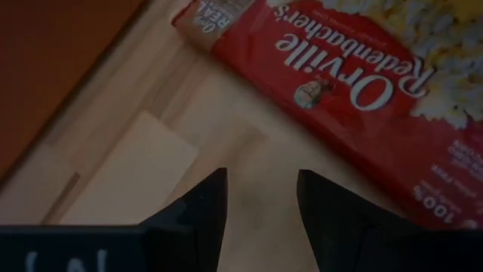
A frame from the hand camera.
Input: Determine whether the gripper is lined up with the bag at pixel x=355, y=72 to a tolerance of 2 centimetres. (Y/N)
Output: N
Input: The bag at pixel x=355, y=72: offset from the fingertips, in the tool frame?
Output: 4.0 centimetres right, 4.6 centimetres up, 1.5 centimetres forward
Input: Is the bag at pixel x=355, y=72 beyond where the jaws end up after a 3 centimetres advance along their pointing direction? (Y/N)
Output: N
